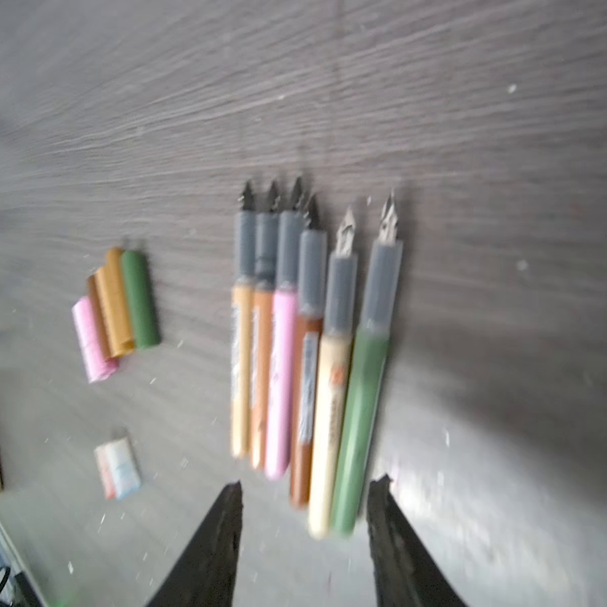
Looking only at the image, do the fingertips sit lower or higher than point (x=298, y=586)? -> Higher.
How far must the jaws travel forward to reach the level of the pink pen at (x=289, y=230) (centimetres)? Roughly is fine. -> 7 cm.
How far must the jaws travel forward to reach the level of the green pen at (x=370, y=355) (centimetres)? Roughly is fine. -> 4 cm.
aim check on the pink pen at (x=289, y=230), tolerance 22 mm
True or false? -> False.
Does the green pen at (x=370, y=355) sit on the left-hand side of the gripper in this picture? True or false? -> False.
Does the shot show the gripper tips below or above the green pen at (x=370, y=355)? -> Below.
